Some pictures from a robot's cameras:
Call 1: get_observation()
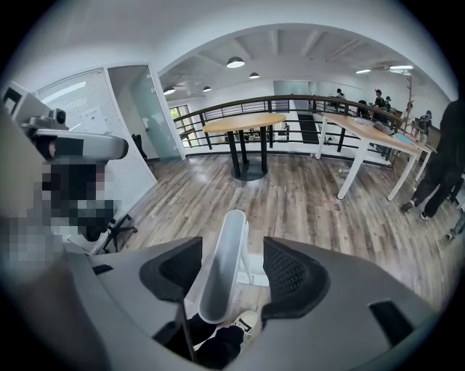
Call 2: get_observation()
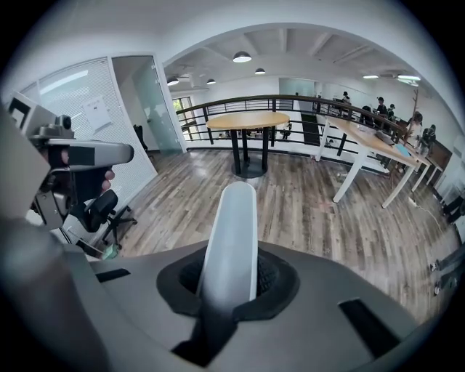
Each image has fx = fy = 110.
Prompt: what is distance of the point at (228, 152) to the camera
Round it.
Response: About 2.1 m.

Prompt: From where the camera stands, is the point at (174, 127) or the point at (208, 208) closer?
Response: The point at (208, 208).

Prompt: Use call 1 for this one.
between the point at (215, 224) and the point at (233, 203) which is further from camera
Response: The point at (233, 203).

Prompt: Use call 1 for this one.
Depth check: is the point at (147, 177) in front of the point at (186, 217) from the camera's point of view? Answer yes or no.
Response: No.

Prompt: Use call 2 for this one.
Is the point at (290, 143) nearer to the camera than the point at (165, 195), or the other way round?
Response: The point at (165, 195).

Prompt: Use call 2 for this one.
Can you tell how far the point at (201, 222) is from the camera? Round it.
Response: About 1.1 m.

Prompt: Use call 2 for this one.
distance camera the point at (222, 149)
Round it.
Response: About 2.3 m.

